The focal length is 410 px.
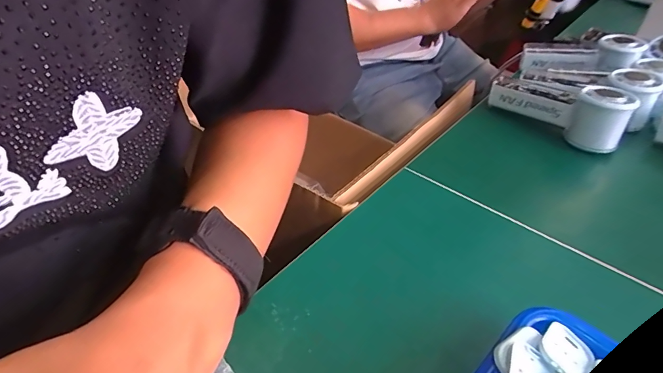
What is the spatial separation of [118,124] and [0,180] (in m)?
0.047

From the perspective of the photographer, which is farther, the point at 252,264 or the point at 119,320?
the point at 252,264

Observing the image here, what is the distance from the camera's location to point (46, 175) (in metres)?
0.167

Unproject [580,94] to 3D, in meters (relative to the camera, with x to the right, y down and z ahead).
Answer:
(0.279, -0.103, 0.458)

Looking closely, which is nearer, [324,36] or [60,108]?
[60,108]

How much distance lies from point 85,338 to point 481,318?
0.279m

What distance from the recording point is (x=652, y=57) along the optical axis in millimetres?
525

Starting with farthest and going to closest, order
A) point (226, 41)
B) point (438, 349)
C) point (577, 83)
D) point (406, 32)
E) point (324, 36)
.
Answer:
point (406, 32), point (577, 83), point (438, 349), point (324, 36), point (226, 41)

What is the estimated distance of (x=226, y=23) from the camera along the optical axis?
0.681 ft

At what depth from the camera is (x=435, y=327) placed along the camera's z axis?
326mm

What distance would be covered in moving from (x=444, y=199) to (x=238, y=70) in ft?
0.813

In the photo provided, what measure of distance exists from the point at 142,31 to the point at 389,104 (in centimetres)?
71.0

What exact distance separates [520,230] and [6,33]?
0.374 metres

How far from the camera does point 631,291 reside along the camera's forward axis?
0.322 m

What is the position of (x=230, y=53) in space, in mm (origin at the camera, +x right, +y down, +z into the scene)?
(-55, -72, 223)

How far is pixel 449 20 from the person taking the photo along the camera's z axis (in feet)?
2.647

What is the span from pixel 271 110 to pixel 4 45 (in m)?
0.157

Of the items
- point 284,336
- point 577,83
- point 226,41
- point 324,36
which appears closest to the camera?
point 226,41

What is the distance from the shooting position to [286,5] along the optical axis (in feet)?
0.713

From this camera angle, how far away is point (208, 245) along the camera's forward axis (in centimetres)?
19.6

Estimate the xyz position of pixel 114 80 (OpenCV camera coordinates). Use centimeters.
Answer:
(-8.7, -4.3, 16.4)

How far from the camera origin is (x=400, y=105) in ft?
2.772
